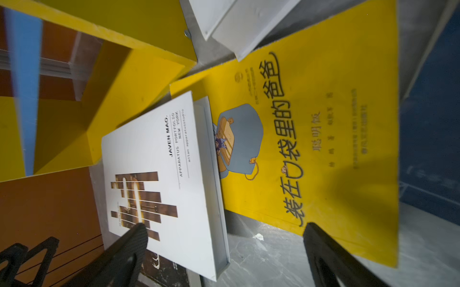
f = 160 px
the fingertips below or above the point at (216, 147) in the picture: below
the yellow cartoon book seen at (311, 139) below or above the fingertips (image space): above
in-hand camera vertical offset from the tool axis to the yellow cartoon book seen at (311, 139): 3.6cm up
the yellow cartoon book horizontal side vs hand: right
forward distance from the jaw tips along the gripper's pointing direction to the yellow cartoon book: 4.0cm
